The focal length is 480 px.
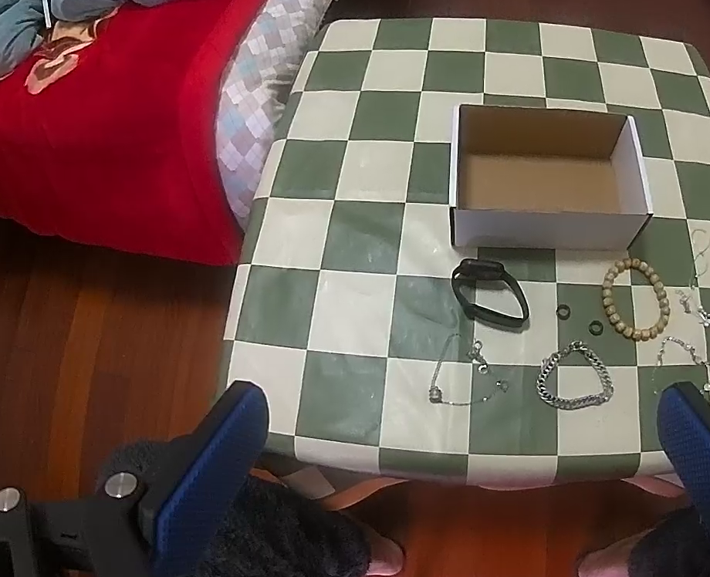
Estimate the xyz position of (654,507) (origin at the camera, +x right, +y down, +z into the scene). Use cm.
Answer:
(51.3, 42.0, 66.6)

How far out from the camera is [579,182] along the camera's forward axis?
448 mm

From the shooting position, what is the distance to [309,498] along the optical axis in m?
0.501

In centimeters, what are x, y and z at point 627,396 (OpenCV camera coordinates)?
(23.6, 10.3, 36.3)

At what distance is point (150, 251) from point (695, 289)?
33.22 inches

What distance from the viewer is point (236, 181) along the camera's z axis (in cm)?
61.5

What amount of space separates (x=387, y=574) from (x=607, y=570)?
0.359 m

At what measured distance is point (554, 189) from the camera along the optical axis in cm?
45.2

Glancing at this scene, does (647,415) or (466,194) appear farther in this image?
(466,194)

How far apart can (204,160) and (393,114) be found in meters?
0.258

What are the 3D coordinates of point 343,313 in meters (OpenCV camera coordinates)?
(-0.012, 0.024, 0.447)

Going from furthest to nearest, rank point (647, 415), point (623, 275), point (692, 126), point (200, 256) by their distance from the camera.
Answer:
point (200, 256) > point (692, 126) > point (623, 275) > point (647, 415)

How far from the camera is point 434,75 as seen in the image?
542 millimetres

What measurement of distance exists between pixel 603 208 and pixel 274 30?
0.523m

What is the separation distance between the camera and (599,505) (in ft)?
2.282

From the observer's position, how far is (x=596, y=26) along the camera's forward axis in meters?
1.124

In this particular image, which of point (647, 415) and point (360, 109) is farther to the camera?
point (360, 109)

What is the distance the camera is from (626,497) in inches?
27.11

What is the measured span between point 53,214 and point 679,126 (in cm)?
104.3

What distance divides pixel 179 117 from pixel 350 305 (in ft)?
1.133

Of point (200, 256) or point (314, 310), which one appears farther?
point (200, 256)

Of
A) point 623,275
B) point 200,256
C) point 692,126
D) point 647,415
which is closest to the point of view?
point 647,415

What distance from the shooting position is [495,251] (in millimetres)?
442
